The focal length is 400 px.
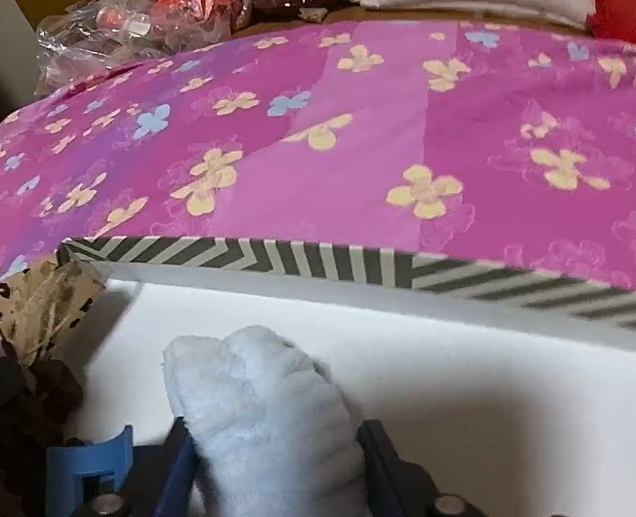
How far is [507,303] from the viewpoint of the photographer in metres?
0.131

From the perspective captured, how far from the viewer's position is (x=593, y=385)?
120 mm

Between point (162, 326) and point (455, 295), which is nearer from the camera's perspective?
point (455, 295)

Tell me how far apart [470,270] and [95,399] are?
172 millimetres

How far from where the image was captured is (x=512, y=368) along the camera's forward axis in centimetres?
13.2

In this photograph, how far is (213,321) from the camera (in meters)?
0.172

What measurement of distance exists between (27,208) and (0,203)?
87 mm

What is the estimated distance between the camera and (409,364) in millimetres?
142

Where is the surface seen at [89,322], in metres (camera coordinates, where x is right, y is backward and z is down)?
(-0.125, -0.190, 0.032)

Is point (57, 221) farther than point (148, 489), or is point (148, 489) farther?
point (57, 221)

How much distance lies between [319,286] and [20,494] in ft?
0.518

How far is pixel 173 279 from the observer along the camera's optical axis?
187mm

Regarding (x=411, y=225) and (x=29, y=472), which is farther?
(x=411, y=225)

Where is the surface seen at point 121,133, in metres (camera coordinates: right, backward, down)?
(-0.192, -0.351, -0.134)

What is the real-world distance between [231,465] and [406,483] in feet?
0.153

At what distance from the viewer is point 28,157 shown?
410 mm

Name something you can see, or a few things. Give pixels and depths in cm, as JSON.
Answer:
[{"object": "fluffy light-blue scrunchie", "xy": [272, 434], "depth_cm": 9.5}]

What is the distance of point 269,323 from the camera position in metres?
0.165
